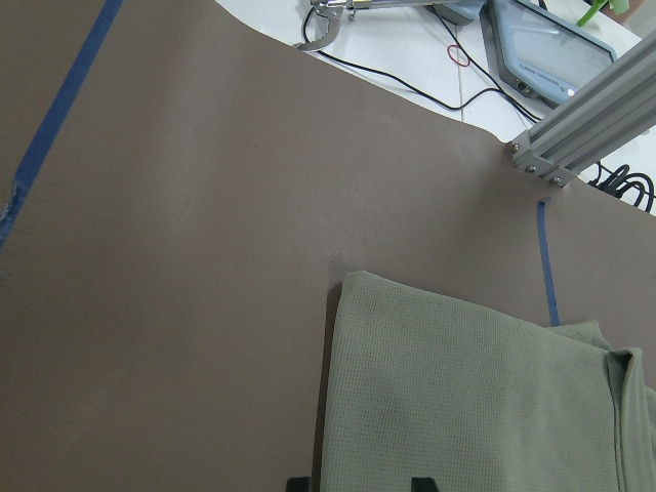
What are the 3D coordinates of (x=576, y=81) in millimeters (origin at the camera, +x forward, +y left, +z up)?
(792, -413, 279)

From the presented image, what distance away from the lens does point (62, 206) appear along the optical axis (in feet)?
0.865

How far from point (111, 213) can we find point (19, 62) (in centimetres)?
11.3

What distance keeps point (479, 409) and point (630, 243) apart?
0.304 metres

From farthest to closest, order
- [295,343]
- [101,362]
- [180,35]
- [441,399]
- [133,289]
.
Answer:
[180,35] → [441,399] → [295,343] → [133,289] → [101,362]

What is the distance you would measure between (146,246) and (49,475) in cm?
12.2

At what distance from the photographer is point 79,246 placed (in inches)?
10.19

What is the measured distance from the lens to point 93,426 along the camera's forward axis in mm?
227

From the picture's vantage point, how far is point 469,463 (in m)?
0.306

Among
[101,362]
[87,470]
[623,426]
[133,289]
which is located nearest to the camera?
[87,470]

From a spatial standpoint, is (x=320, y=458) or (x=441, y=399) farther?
(x=441, y=399)

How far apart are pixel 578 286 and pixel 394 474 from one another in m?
0.264

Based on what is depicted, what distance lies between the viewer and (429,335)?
33.6cm

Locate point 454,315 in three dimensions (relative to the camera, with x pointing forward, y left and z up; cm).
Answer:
(35.1, -9.3, -4.9)

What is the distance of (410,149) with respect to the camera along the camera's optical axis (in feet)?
1.353

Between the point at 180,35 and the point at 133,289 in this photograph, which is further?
the point at 180,35

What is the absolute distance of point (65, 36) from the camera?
309mm

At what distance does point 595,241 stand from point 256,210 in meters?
0.353

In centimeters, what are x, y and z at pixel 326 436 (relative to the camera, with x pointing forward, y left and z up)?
(27.3, 0.1, -10.7)

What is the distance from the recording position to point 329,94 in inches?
15.59

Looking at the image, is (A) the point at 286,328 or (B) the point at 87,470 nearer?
(B) the point at 87,470

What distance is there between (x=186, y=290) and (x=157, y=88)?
14.6 cm

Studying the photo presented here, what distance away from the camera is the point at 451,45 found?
28.32 inches
